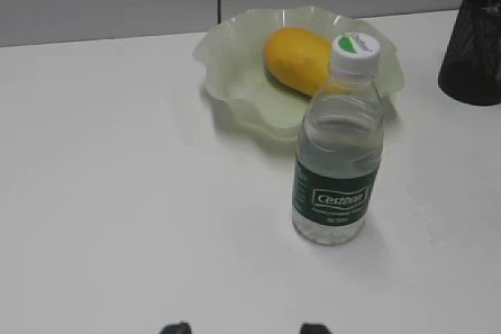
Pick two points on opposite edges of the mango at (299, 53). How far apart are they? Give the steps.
Physical size ≈ 6.1 cm
Opposite edges: (283, 86), (310, 31)
Size in pixels = sqrt((310 - 283)^2 + (86 - 31)^2) = 61 px
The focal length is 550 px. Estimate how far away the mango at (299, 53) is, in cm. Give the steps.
Depth = focal length * physical size / size in pixels = 550 * 6.1 / 61 = 55.0 cm
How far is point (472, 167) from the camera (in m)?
0.52
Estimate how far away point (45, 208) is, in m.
0.48
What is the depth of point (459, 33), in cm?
56.6
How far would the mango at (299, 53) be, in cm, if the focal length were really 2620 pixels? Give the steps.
Depth = focal length * physical size / size in pixels = 2620 * 6.1 / 61 = 262.0 cm
